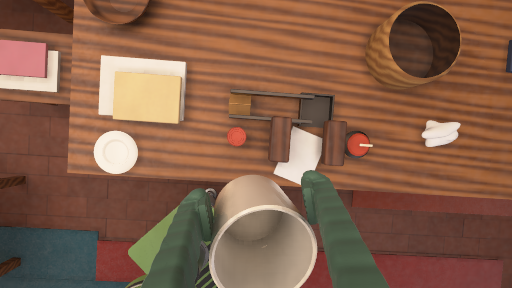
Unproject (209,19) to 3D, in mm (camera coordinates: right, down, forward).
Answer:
(-193, -518, 945)

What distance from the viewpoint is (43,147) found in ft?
5.626

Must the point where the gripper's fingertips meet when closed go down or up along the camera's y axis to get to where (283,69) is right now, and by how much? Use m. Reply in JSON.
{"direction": "up", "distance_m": 0.372}

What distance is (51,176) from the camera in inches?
67.89

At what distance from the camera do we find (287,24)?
958 millimetres

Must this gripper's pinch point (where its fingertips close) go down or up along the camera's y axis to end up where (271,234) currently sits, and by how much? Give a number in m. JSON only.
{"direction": "down", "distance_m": 0.053}

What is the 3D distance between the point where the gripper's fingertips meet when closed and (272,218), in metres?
0.060

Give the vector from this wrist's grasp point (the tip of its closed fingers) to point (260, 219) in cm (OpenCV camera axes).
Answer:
(0.4, 3.4, 4.4)

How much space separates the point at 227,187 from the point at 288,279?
10.5cm

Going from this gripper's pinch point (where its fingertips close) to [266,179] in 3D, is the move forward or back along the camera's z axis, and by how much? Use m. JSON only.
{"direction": "forward", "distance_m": 0.027}

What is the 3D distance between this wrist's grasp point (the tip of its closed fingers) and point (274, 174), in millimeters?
760

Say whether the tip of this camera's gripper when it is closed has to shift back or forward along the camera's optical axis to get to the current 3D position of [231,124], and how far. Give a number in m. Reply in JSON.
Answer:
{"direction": "forward", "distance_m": 0.737}

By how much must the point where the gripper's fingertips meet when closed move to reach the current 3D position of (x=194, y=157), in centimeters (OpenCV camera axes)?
(-26.2, 0.1, 73.7)

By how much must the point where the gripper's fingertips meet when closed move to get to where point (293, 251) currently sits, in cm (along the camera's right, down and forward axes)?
(3.6, 5.0, -0.3)

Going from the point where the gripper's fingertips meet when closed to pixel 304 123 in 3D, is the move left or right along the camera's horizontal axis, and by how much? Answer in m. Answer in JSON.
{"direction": "right", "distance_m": 0.199}

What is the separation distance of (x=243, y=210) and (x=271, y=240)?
0.360 ft

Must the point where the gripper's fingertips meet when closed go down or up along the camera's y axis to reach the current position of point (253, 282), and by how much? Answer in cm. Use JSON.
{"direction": "down", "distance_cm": 7.2}

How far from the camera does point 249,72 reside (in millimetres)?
959

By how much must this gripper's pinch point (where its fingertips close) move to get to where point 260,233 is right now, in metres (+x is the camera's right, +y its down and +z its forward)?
(0.004, 0.052, 0.047)

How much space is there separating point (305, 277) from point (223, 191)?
113mm
